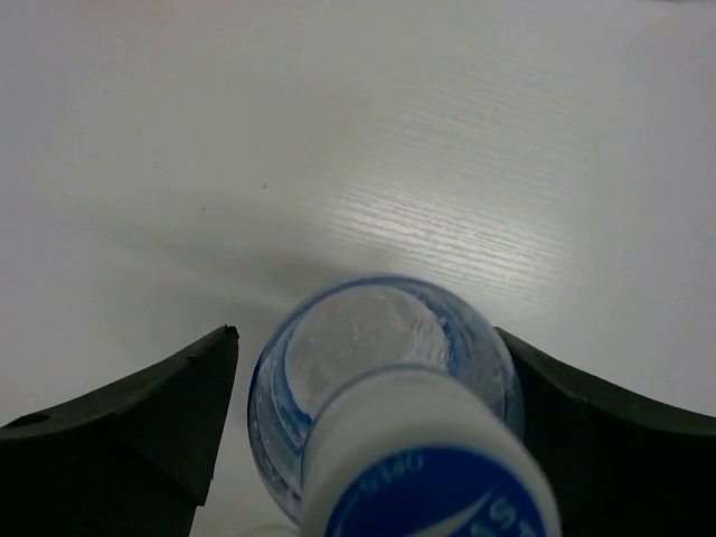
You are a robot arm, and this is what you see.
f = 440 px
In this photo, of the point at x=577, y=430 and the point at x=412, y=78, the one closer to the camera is the point at x=577, y=430.
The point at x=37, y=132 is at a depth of 252 millimetres.
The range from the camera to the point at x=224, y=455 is 258 millimetres.
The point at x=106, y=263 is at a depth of 254 millimetres.
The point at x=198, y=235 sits 252 millimetres from the camera.
